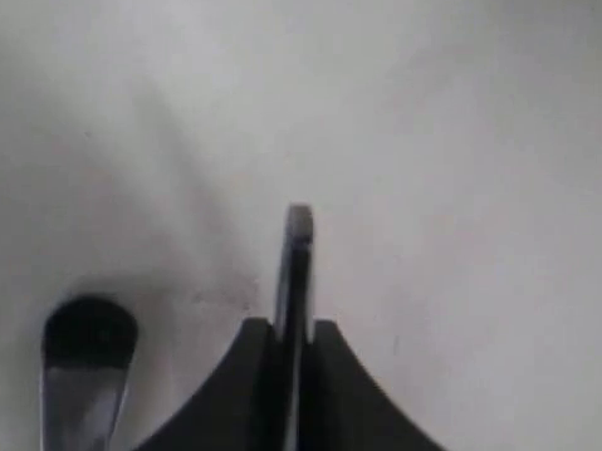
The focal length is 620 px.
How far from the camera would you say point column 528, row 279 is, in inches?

7.3 inches

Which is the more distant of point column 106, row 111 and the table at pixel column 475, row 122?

the table at pixel column 475, row 122

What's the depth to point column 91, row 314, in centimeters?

13.1 centimeters

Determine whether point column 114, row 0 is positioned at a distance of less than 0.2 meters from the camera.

yes

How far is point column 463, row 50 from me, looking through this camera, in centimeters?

14.8 centimeters

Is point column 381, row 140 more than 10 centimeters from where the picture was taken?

yes

